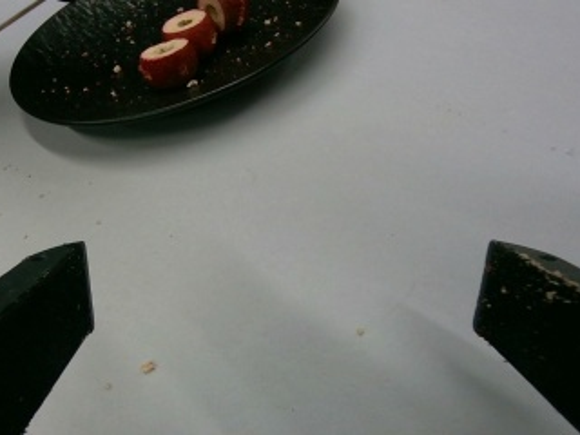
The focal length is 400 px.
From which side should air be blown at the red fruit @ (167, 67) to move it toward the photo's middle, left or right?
Left
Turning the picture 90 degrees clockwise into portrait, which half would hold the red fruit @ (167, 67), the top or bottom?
Top
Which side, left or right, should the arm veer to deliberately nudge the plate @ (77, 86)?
Left
